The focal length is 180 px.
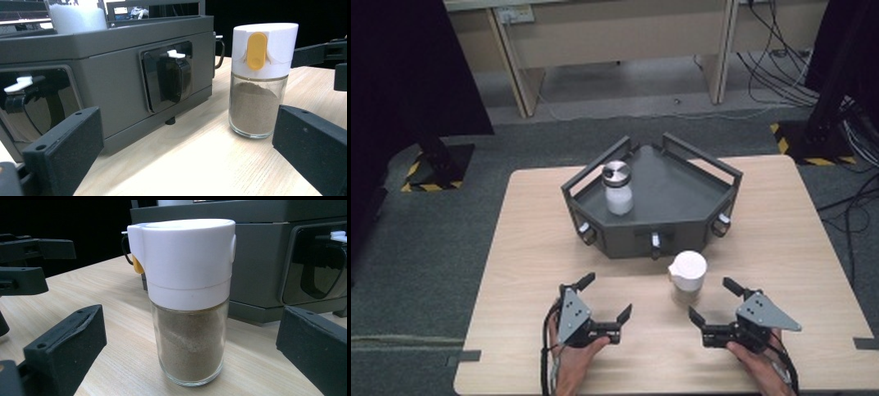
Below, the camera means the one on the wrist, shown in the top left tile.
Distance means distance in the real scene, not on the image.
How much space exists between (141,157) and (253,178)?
0.392 ft

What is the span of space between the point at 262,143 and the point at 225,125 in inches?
2.17

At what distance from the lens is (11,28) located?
152.4cm

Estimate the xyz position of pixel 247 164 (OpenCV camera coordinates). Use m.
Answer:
(0.077, 0.069, 0.184)

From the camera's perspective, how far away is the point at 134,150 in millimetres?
217

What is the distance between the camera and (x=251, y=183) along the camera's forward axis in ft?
0.538

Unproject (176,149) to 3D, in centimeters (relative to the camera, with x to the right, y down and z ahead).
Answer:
(0.3, 6.2, 21.3)

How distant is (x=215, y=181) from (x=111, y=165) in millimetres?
114

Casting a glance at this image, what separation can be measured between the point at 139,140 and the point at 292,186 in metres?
0.171

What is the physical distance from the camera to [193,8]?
120.8cm

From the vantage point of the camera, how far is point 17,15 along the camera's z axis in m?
1.532

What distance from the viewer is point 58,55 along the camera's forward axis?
14.7 centimetres

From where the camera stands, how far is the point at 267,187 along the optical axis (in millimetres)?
159

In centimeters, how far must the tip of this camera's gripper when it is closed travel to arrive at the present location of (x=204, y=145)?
11.8

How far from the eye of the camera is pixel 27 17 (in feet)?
5.159

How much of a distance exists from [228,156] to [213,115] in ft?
0.293

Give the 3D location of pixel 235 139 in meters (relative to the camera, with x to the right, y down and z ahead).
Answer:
(0.078, 0.051, 0.222)

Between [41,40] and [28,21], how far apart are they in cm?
195.3

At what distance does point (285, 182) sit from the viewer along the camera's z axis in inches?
6.36
